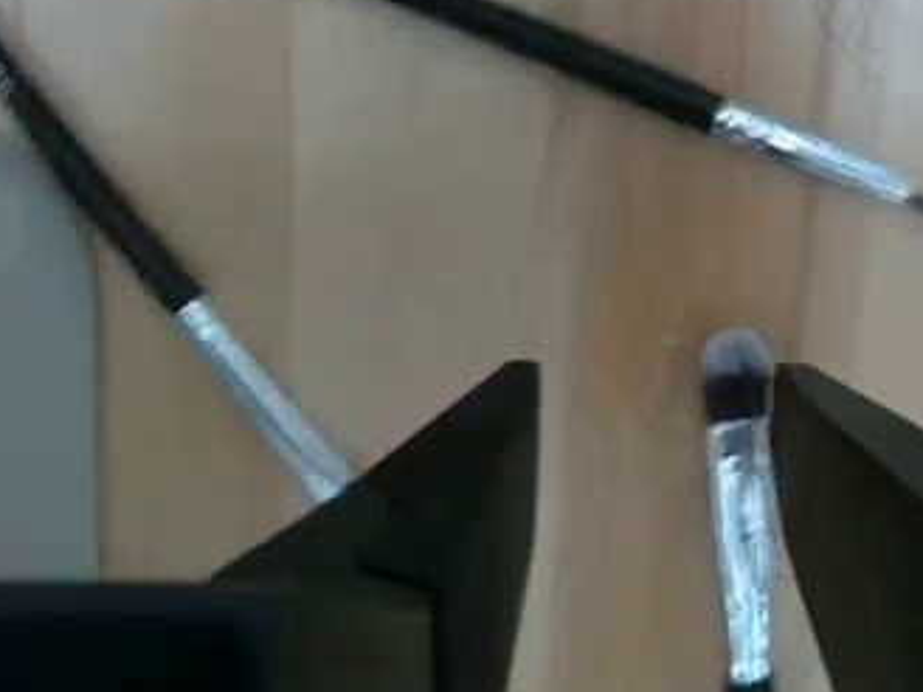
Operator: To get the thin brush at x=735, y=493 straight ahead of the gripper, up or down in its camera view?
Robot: down
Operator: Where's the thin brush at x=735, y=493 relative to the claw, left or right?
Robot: right
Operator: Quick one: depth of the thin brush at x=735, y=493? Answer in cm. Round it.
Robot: 14
